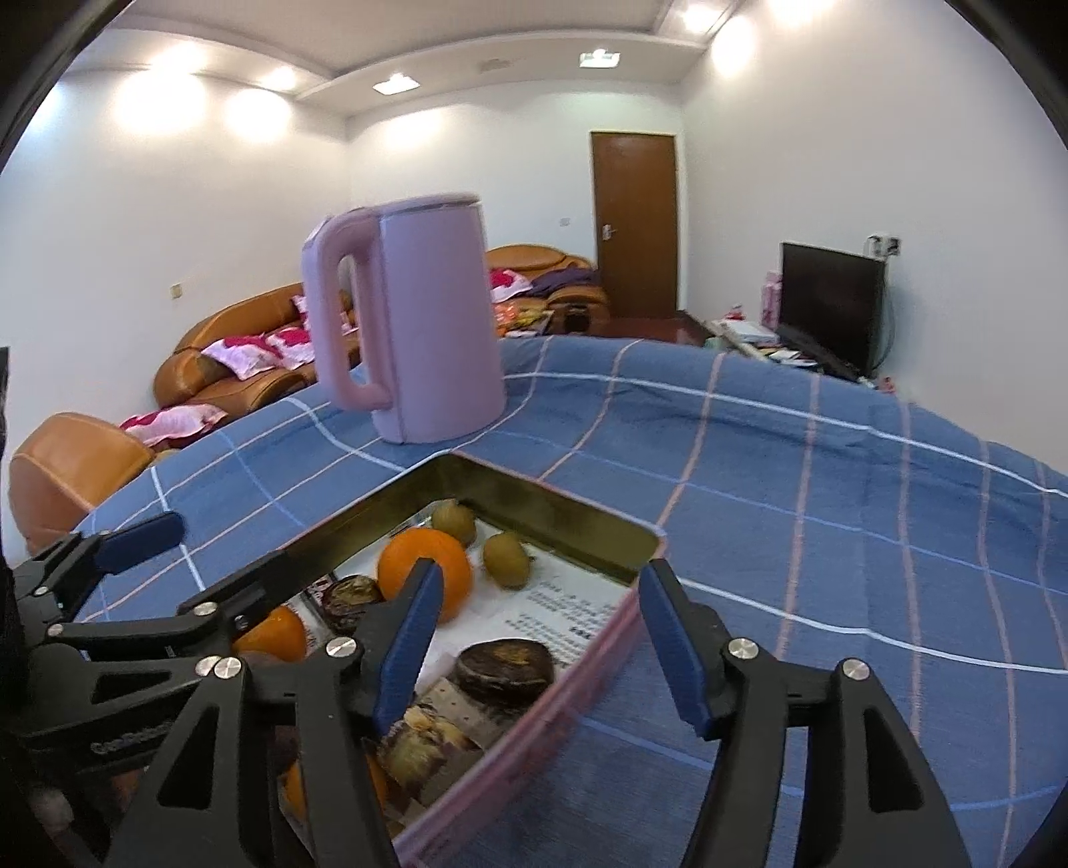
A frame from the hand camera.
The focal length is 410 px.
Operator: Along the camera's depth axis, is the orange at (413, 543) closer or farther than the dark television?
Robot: closer
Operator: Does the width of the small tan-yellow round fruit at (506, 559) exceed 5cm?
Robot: nope
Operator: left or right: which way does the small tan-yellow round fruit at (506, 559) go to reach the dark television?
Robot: right
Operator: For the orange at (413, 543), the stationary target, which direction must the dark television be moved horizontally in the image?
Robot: left
